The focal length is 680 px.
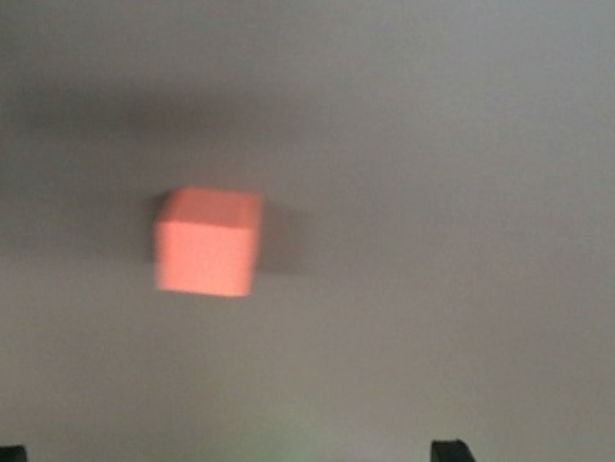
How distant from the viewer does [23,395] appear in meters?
0.68

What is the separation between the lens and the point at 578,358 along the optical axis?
0.60 metres

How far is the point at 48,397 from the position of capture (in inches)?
26.63

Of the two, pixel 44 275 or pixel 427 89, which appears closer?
pixel 427 89

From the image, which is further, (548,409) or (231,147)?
(548,409)

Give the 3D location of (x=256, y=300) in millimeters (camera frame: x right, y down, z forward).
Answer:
(-45, 61, 600)

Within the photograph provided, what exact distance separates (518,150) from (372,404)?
277 millimetres

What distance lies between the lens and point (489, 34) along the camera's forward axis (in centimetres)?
47.5

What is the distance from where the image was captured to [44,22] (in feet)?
1.61

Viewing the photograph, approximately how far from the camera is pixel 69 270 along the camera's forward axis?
1.961 ft

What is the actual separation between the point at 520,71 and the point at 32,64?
1.188ft

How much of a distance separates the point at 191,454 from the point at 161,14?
44.0 centimetres

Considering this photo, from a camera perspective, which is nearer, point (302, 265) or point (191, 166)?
point (191, 166)

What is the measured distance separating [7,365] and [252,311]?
0.26 m

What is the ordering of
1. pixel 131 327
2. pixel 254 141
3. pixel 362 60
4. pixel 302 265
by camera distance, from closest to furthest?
pixel 362 60 → pixel 254 141 → pixel 302 265 → pixel 131 327

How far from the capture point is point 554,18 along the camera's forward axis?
1.531 feet

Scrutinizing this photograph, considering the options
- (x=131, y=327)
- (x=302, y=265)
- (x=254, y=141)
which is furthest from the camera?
(x=131, y=327)

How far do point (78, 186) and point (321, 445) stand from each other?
343mm

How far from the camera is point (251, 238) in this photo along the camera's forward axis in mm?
515

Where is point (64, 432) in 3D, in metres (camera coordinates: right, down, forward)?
(-0.252, 0.208, 0.699)

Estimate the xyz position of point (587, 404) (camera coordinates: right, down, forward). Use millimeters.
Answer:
(251, 155, 628)

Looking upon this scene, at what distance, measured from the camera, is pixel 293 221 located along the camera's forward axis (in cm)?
55.8

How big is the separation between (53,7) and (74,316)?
0.921 ft
